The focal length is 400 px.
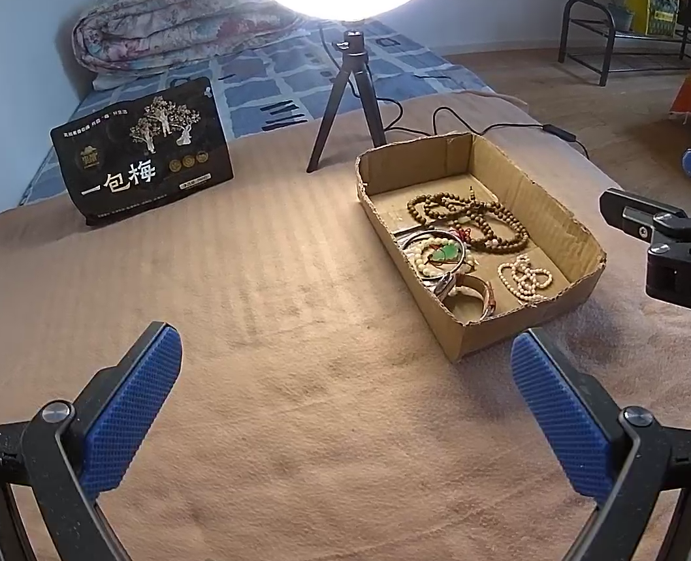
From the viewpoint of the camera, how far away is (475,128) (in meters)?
0.59

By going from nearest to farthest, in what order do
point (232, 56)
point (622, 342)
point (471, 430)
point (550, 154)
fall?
1. point (471, 430)
2. point (622, 342)
3. point (550, 154)
4. point (232, 56)

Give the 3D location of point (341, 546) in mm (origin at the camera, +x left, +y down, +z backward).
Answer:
(2, 196, -245)

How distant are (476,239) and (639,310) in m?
0.20

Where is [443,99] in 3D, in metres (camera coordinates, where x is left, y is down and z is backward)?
(-0.180, -0.322, -0.658)

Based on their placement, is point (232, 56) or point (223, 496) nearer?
point (223, 496)

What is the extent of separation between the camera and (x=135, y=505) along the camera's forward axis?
0.861 feet

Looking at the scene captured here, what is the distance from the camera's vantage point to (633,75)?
60.07 inches

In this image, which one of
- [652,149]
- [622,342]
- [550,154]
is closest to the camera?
[622,342]

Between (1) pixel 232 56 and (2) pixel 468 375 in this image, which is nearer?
(2) pixel 468 375

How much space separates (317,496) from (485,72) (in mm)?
1819

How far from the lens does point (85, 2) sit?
3.052 ft

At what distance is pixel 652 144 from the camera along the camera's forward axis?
1105 mm

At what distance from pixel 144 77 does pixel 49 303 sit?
85.8 centimetres

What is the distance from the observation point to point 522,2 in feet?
5.20

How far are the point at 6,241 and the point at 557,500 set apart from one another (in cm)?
77.6

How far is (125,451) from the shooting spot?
0.08 m

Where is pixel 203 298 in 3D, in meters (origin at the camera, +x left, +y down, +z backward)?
(0.149, 0.022, -0.408)

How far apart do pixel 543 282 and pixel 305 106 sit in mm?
557

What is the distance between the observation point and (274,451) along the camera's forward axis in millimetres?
298

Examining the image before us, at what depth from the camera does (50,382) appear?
1.094ft

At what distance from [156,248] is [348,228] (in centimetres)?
24.0

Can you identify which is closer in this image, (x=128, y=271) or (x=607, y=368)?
(x=607, y=368)
